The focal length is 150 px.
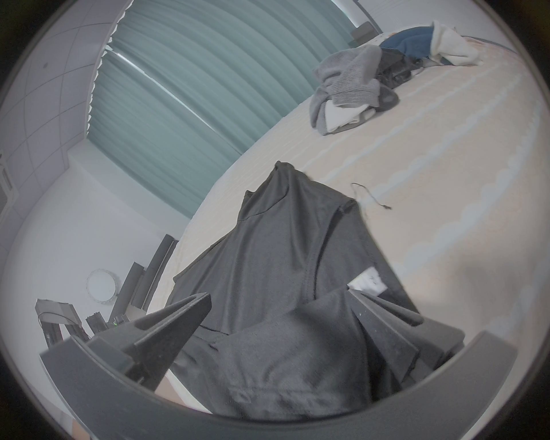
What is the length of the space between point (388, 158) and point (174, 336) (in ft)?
0.796

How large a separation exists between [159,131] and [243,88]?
1139mm

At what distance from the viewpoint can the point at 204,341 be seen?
0.176 metres

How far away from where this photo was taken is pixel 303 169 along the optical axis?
0.889 feet

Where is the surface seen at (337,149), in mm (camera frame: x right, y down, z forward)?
(107, -119, 227)

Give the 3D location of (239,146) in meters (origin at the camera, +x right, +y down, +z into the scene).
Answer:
(-0.376, -0.804, 1.492)

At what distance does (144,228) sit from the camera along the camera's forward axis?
6.135 ft

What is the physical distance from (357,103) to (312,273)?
27.6cm

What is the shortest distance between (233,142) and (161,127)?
940 millimetres

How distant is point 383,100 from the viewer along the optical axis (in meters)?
0.178

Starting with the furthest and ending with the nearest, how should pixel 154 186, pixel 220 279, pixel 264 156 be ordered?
pixel 154 186 > pixel 264 156 > pixel 220 279

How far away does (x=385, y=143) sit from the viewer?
0.518 ft

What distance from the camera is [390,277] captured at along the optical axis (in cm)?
8.8

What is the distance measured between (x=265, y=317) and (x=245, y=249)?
0.397 feet

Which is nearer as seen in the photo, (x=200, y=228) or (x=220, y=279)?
(x=220, y=279)

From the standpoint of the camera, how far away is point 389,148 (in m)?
0.148

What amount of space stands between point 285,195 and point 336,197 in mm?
104

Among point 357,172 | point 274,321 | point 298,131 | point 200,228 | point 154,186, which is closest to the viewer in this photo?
point 274,321

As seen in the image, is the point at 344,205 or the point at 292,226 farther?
the point at 292,226

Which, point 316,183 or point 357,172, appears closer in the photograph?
point 357,172

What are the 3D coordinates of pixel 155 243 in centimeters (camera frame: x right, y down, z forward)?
(-188.0, 37.2, 195.3)

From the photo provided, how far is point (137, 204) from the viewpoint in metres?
1.843

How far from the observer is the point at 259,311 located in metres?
0.151
